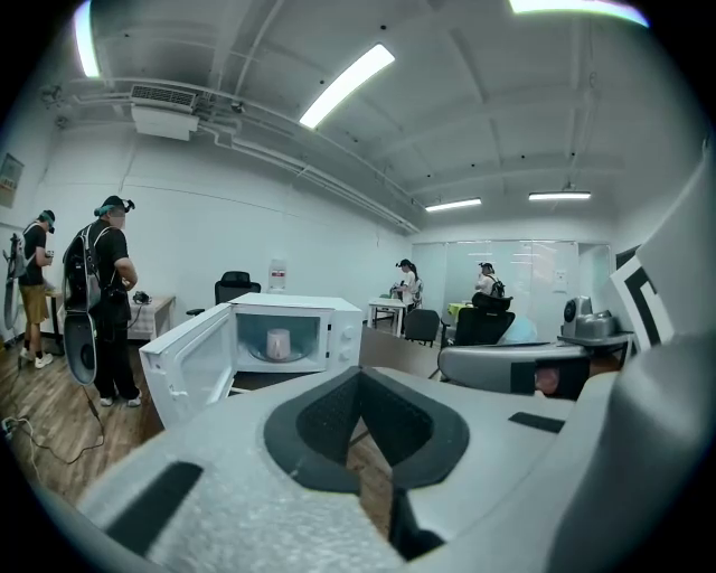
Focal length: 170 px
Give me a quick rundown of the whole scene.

It's a wide fisheye view of a white-walled room with strip lights on the ceiling, with the gripper in the foreground. A white microwave stands open in front of it with a cup inside. Several people wearing headgear are working at tables around the room, and there are black office chairs behind the microwave.

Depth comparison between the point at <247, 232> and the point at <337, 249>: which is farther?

The farther one is the point at <337, 249>.

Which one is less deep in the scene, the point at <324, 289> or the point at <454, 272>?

The point at <324, 289> is closer.

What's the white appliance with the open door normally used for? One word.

Heating

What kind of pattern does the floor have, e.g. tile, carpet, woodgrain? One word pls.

Woodgrain

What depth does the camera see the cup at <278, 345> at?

Looks like 0.53 m.

